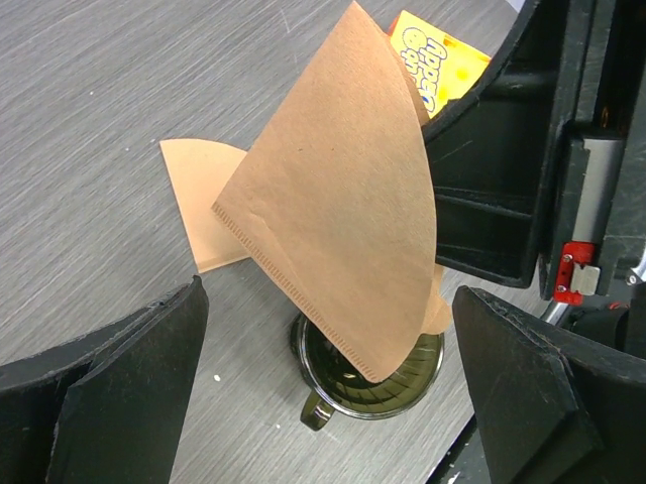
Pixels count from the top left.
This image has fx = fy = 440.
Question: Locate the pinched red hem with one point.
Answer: No pinched red hem in view.

Question: Give a pixel on the dark green dripper, and its distance along the optical axis in centimeters.
Answer: (x=397, y=391), 31 cm

Question: What's the 3D distance the yellow packet seen at (x=433, y=66) to pixel (x=443, y=185), in centimeters? Round it.
Answer: 30

